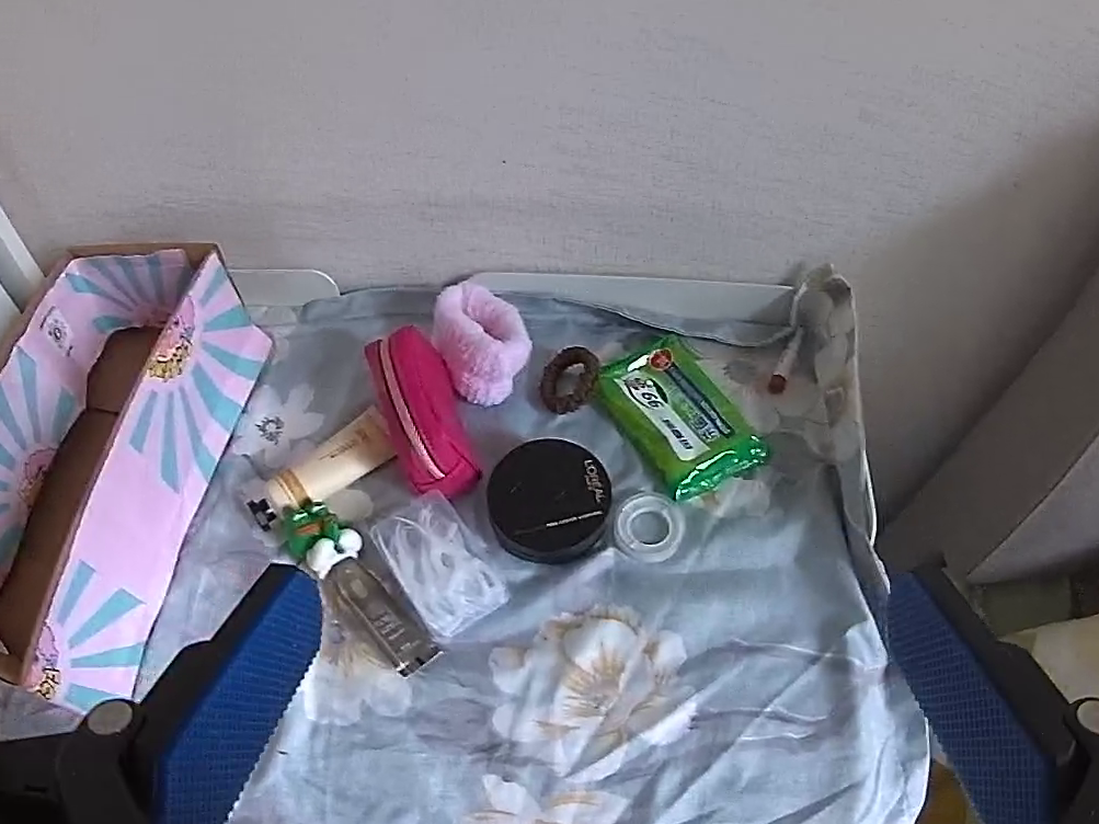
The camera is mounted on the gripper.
Which is more compact in actual size, the tape roll or the black compact?

The tape roll.

Which way across the photo must the cream tube be dragged so that it reaches the black compact? Answer right or left.

Right.

what's the camera-frame offset from the green wipes pack at column 679, row 414 to the cream tube at column 335, row 459 (left/right, up/down, forward/back)? Use centimetres. Roughly is fine.

Left 21 cm, down 3 cm, back 2 cm.

Would a person carrying the floral cloth at column 603, row 685 over to the magenta pouch have to move it toward the right or the left side of the photo?

Left.

The magenta pouch is fixed in place; which horizontal direction should the tape roll be shifted to reach it?

Left.

Toward the green frog toy: must the green wipes pack shift left or right in the frame?

Left.

To get to the pink scrunchie in this view, which way must the green frog toy slide, left or right?

Right.

